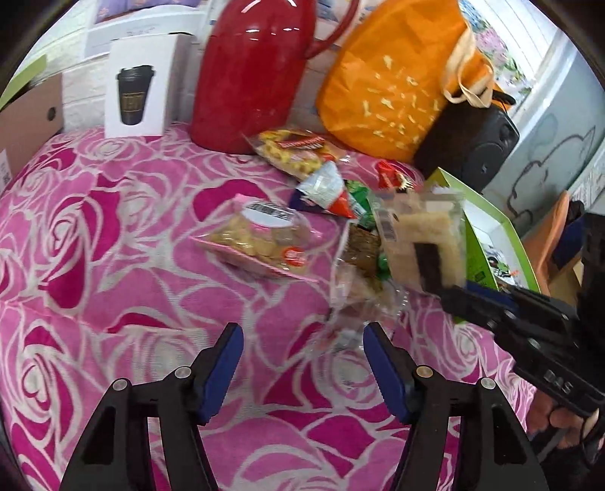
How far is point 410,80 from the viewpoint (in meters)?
0.23

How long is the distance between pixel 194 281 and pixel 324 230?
12.4 cm

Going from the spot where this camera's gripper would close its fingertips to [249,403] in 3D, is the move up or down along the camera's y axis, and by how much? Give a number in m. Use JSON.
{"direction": "down", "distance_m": 0.046}

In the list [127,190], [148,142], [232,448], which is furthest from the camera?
[148,142]

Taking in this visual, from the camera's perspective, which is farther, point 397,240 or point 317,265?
point 317,265

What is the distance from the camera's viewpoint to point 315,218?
0.22 m

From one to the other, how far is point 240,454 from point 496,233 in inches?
22.13

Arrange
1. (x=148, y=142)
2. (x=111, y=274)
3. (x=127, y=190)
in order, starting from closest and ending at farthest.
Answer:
1. (x=111, y=274)
2. (x=127, y=190)
3. (x=148, y=142)

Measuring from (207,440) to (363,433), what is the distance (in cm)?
10.1

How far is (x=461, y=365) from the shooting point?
186 millimetres

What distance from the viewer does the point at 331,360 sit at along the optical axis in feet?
0.49

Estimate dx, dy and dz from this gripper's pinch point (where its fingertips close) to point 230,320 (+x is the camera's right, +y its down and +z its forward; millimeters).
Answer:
(-46, 1, 9)

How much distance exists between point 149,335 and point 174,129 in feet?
0.89

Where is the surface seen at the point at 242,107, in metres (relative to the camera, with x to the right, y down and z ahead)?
(-0.068, -0.173, 0.209)

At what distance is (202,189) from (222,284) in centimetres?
9.7

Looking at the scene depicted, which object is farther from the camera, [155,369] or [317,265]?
[317,265]

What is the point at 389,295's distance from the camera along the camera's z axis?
202 mm

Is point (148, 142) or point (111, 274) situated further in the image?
point (148, 142)

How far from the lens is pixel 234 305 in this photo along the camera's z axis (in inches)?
5.73

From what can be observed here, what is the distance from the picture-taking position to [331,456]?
0.11 metres

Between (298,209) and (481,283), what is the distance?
20.7 centimetres

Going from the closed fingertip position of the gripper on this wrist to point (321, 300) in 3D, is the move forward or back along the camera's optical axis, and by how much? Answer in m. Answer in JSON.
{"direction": "forward", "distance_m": 0.042}

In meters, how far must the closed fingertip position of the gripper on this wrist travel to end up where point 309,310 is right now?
0.03

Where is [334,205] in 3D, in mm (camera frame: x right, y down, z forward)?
(29, -54, 210)

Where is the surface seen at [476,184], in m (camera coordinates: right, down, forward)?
(0.321, -0.147, 0.327)

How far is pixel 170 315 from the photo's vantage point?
12.6cm

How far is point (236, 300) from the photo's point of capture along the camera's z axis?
0.15 meters
